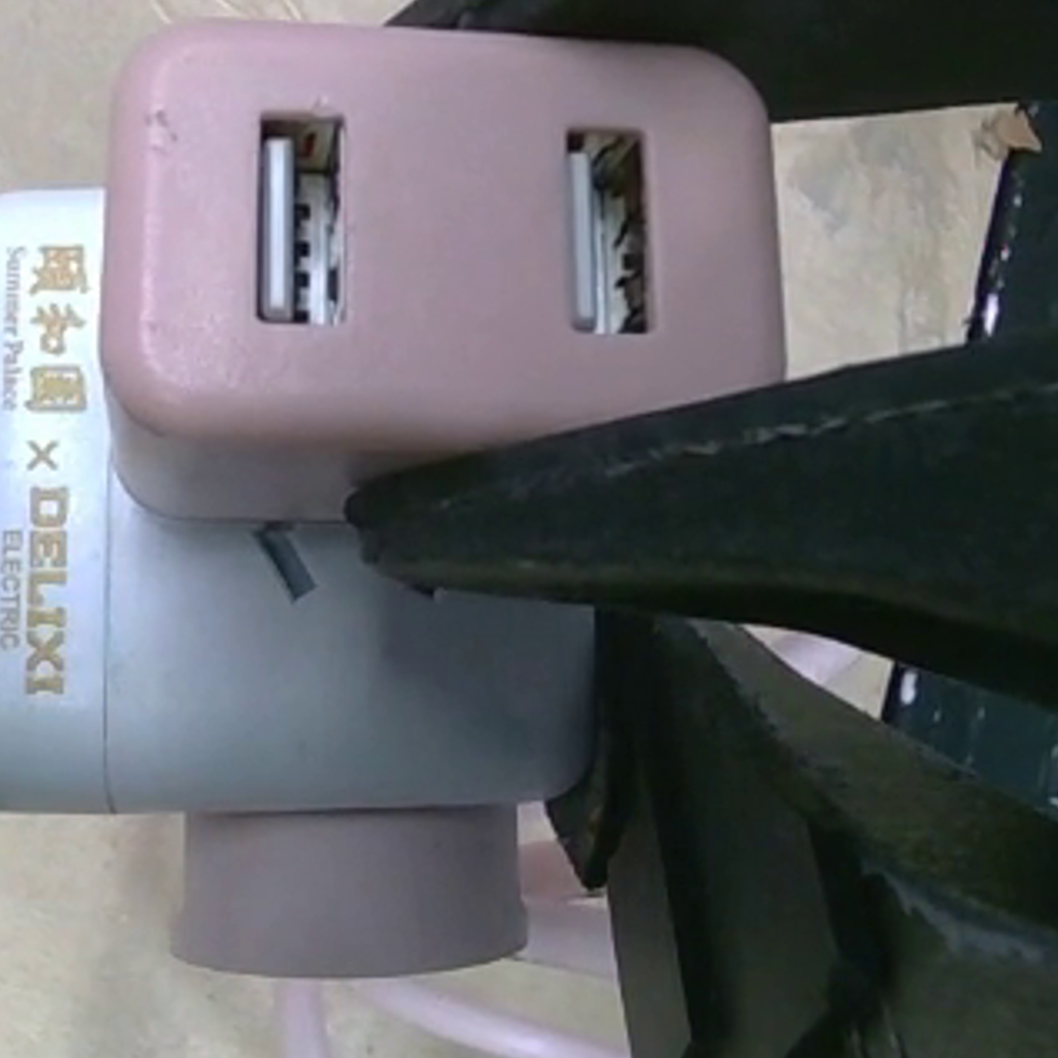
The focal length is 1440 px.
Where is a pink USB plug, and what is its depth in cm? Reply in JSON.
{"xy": [442, 225], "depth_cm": 8.3}
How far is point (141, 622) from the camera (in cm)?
11.9
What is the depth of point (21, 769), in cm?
11.9
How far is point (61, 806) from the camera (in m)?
0.12
